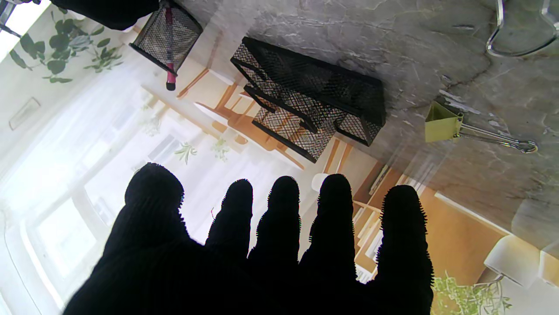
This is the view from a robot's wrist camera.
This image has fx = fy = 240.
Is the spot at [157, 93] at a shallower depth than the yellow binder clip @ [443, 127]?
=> No.
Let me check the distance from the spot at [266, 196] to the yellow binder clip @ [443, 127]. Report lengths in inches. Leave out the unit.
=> 15.9
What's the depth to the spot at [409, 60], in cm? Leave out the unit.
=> 18.6
